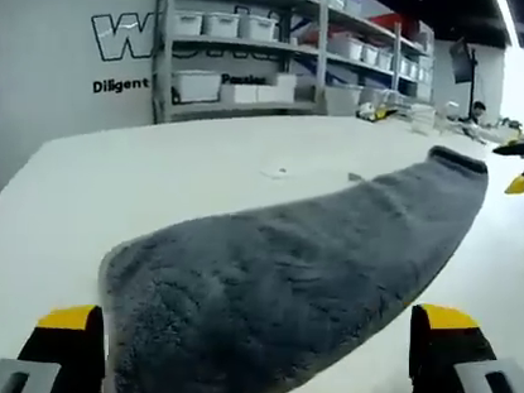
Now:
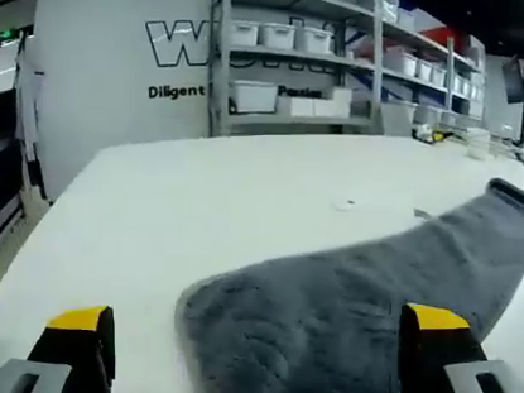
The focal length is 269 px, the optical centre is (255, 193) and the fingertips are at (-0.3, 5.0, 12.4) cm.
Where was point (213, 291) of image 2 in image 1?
[134, 250]
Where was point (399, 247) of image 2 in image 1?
[329, 205]
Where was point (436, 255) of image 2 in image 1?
[368, 212]
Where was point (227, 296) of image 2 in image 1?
[146, 252]
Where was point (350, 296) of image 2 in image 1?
[273, 249]
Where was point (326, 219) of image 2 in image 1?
[255, 184]
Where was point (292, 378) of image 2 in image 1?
[203, 323]
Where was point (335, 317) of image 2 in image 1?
[254, 267]
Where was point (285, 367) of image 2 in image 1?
[196, 311]
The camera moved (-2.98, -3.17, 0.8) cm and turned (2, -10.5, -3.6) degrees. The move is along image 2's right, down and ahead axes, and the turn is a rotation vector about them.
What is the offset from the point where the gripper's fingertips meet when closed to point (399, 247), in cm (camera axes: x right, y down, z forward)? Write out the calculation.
Match in image 1: (329, 205)
Lens distortion: too large to triangulate
Estimated depth: about 27.8 cm
Right of the camera: about 16.9 cm
Down from the camera: about 6.3 cm
Offset = (right, down, depth) - fingertips = (16.9, 6.3, 27.8) - (-0.3, 5.0, 12.4) = (17.2, 1.3, 15.4) cm
Between the fingers? no
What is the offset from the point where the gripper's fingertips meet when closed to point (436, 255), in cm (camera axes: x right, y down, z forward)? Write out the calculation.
Match in image 1: (368, 212)
Lens distortion: too large to triangulate
Estimated depth: about 25.5 cm
Right of the camera: about 21.1 cm
Down from the camera: about 7.3 cm
Offset = (right, down, depth) - fingertips = (21.1, 7.3, 25.5) - (-0.3, 5.0, 12.4) = (21.4, 2.3, 13.1) cm
Between the fingers? no
